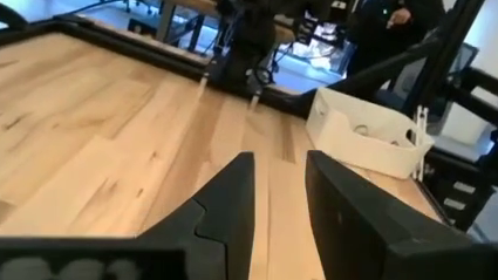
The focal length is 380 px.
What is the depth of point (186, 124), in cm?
56.9
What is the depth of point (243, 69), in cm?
76.6
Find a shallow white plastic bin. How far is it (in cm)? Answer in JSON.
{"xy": [386, 156], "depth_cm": 64.3}
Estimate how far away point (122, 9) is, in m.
4.516
